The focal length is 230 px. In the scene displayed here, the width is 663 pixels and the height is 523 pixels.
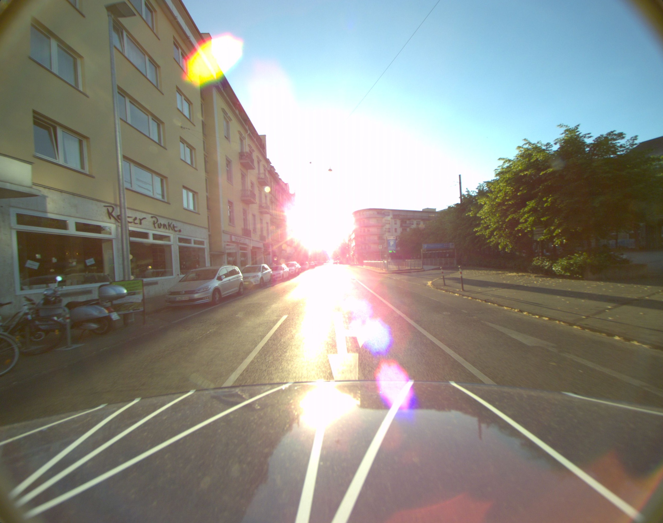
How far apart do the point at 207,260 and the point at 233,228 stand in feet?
19.3

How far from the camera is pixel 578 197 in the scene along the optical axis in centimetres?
1094

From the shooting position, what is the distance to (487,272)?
57.6 ft

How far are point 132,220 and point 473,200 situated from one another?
29.5 meters

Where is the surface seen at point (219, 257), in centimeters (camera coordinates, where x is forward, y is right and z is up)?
(1979, -961, 59)

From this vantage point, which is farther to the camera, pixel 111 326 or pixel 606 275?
pixel 606 275

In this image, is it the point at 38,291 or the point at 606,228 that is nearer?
the point at 38,291

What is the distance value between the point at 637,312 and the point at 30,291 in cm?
1724

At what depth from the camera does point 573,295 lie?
8094 millimetres

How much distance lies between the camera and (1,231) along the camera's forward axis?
6598 mm

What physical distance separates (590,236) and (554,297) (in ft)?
18.7

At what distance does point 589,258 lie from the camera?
11.0m

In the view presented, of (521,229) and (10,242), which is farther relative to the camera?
(521,229)

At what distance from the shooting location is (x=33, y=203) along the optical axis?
24.1 ft

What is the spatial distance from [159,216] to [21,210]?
18.9ft

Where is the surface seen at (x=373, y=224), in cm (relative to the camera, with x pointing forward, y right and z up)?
(7660, 1335, 1320)

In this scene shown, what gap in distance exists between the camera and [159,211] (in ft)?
41.8

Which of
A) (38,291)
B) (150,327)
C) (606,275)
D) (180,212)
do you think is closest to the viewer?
(150,327)

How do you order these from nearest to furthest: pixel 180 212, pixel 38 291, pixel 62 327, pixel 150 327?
pixel 62 327, pixel 150 327, pixel 38 291, pixel 180 212

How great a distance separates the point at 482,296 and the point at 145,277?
15743mm

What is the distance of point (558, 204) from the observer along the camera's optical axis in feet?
36.3

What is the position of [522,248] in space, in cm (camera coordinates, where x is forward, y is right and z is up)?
(1524, 1239, 101)

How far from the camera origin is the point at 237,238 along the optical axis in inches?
889
